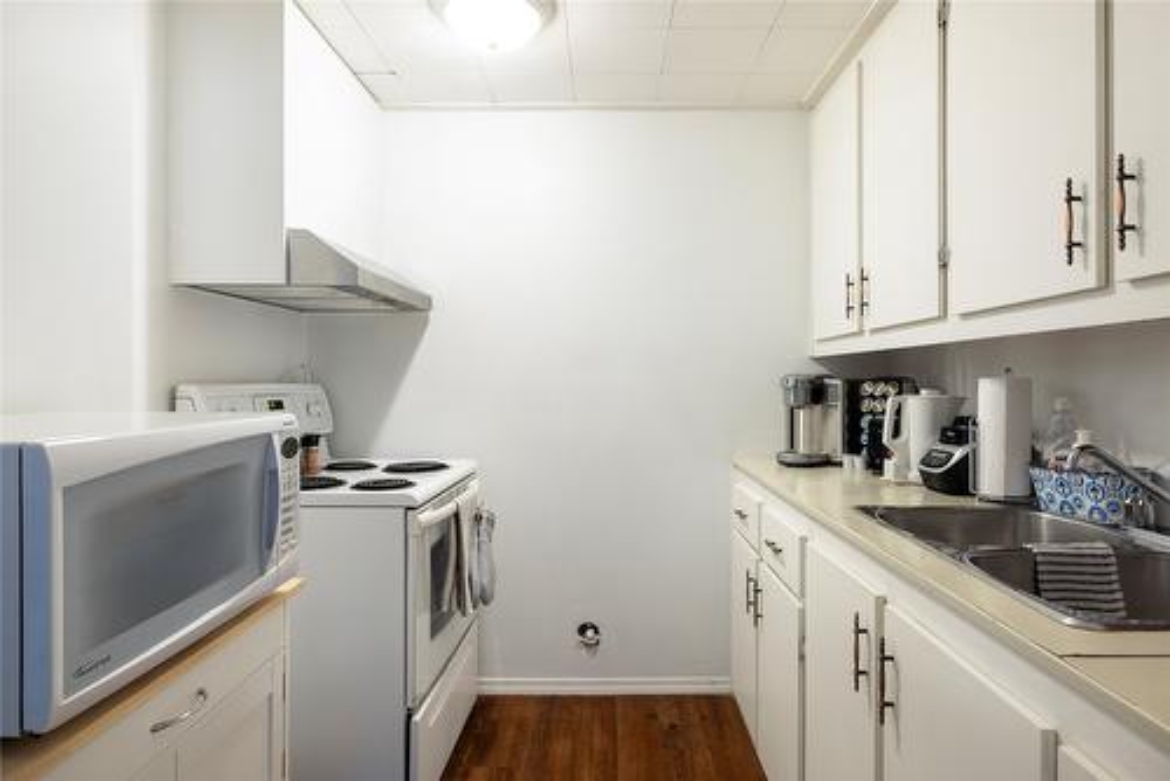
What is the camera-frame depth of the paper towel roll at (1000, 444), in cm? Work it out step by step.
Edge pixels: (1003, 373), (1003, 501)
True span across the line of sight ≈ 29.7 cm
Apparent span = 501 − 373 = 128 px
Focal length ≈ 680 px
Depth = focal length × true span / apparent span = 680 × 29.7 / 128 = 157.8 cm
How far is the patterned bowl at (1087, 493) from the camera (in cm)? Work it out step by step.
Edge pixels: (1032, 488), (1144, 498)
True span across the line of sight ≈ 22.6 cm
Apparent span = √((1144 − 1032)² + (498 − 488)²) = 112 px
Depth = focal length × true span / apparent span = 680 × 22.6 / 112 = 137.2 cm
